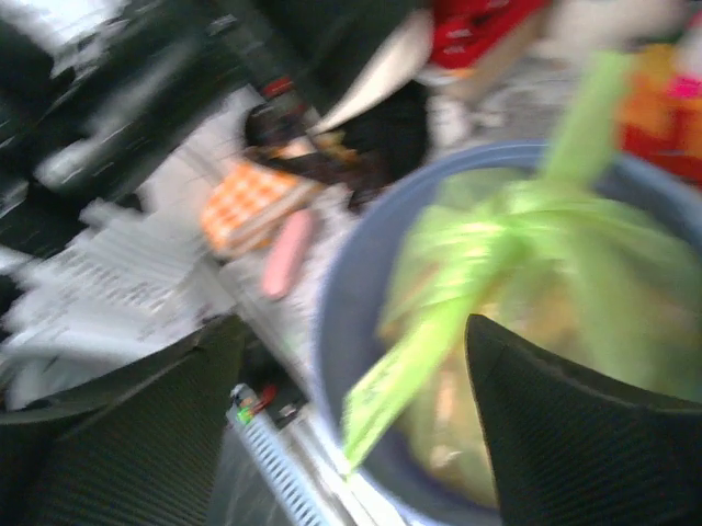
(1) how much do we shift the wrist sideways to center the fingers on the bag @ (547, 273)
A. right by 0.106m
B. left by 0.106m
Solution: A. right by 0.106m
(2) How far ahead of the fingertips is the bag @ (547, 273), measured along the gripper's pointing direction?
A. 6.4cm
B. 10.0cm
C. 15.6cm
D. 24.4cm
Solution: A. 6.4cm
